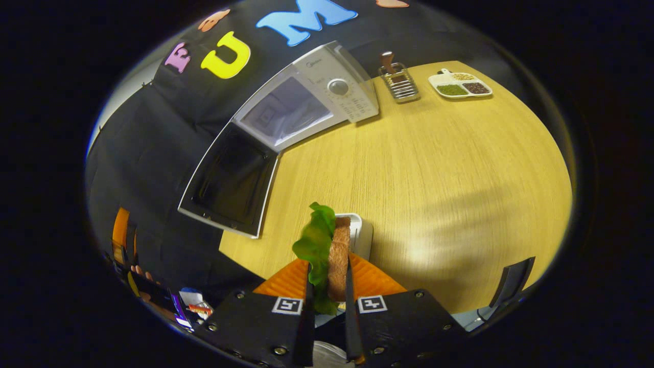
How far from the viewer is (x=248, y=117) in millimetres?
448

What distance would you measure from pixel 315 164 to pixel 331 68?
0.881 ft

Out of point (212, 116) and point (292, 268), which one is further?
point (212, 116)

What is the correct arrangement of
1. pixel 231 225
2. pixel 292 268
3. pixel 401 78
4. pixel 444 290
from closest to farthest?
pixel 292 268 → pixel 444 290 → pixel 401 78 → pixel 231 225

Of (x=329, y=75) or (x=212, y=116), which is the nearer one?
(x=329, y=75)

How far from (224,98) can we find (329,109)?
2.420 ft

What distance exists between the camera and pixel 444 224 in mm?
181

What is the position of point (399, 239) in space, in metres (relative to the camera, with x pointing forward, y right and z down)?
(0.212, 0.101, 0.087)

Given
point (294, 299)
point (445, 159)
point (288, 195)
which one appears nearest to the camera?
point (294, 299)

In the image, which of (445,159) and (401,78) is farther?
(401,78)

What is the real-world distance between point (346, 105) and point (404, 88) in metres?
0.158

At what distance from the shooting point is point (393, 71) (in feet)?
0.856

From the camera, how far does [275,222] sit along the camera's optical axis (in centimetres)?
40.4

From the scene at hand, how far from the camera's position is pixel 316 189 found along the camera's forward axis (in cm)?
36.9

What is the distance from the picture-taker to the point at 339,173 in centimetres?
35.1

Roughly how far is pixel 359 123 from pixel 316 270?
397mm

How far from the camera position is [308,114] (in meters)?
0.478

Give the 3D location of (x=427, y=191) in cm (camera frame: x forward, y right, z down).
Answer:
(21.9, 15.0, 0.7)

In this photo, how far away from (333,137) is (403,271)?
39.4 centimetres

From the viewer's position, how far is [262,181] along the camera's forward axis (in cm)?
47.3

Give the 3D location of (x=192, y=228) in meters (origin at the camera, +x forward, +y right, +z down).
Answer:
(0.784, -0.918, 0.316)

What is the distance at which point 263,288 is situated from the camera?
77mm

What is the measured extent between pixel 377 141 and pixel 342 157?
9.2 cm
